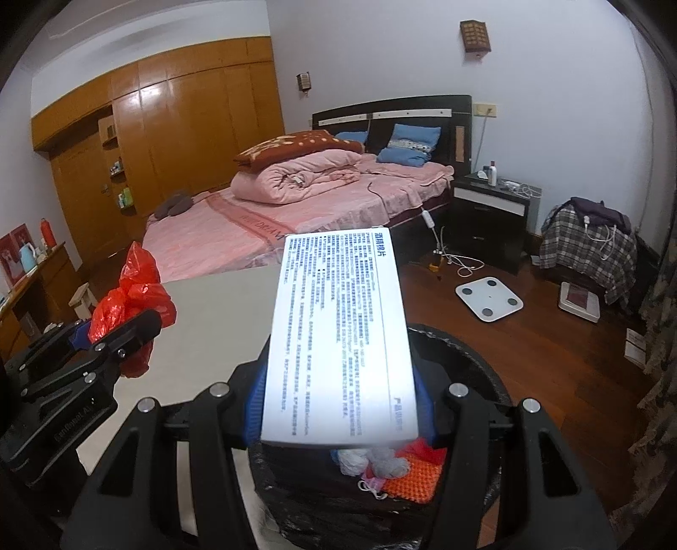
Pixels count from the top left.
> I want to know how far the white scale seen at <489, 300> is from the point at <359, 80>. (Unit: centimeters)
216.9 cm
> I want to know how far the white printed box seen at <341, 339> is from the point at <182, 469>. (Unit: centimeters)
35.0 cm
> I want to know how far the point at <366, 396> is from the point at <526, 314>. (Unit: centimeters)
128.6 cm
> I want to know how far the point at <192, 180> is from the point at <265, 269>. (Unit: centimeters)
302.9 cm
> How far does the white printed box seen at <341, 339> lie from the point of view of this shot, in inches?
3.7 in
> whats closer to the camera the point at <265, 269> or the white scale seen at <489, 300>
the point at <265, 269>
